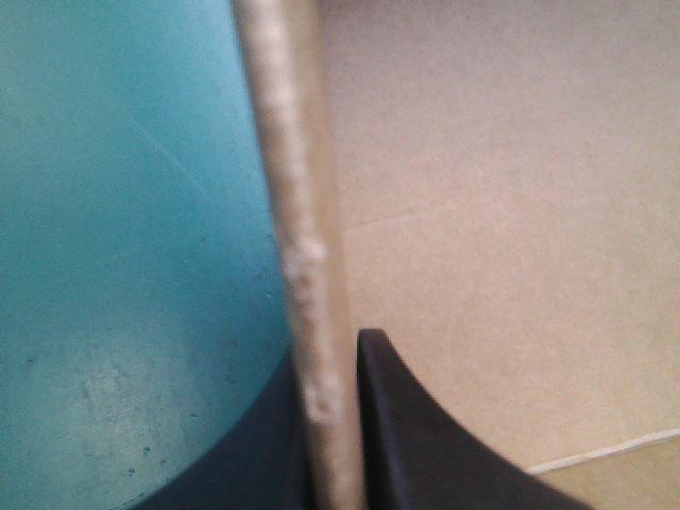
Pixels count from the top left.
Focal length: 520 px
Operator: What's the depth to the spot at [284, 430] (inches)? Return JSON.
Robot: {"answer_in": 3.0}
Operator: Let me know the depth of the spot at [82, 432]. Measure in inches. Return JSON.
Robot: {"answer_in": 10.8}
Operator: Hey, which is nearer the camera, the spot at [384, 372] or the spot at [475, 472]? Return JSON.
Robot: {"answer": "spot at [475, 472]"}
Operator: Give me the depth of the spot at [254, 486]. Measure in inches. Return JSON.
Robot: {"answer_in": 2.5}
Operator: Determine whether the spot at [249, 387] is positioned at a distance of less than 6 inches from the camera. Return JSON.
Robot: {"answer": false}
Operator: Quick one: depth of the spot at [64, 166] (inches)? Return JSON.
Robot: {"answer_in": 11.2}
